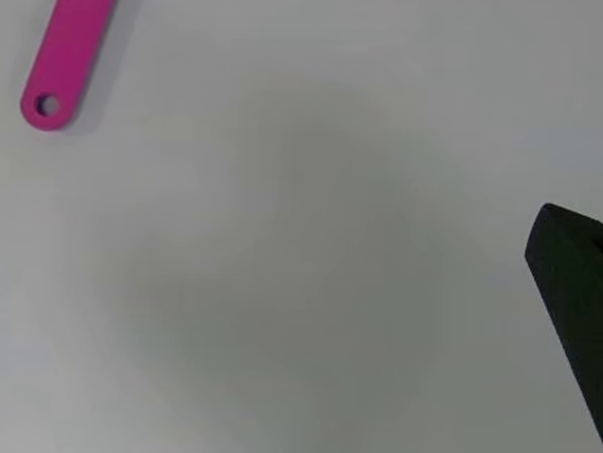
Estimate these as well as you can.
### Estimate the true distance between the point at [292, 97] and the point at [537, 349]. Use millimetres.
approx 131 mm

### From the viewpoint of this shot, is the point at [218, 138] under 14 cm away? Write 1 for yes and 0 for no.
0

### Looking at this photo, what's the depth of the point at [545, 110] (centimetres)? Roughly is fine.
Roughly 35 cm from the viewpoint.

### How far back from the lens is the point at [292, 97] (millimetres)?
Depth: 335 mm.

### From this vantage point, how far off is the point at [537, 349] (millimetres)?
Around 330 mm.

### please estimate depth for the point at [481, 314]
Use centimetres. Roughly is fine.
33 cm from the camera.

